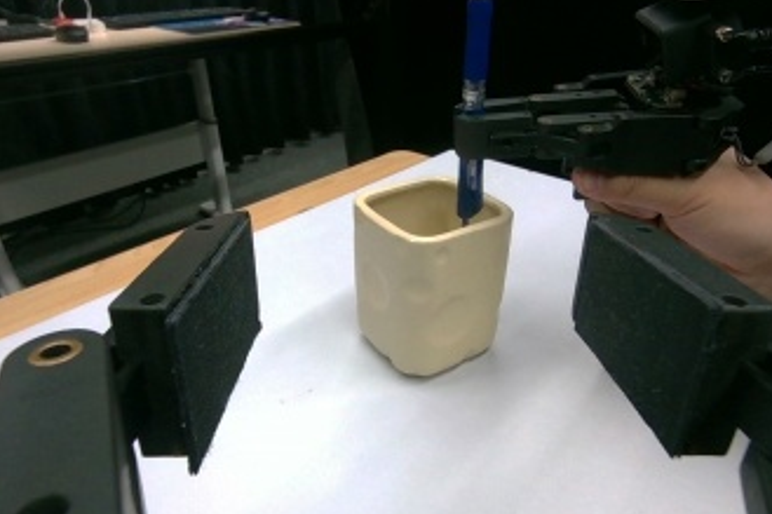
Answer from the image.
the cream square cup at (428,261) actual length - 133mm
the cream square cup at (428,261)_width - 94mm
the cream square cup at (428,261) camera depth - 287mm
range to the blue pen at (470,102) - 273mm
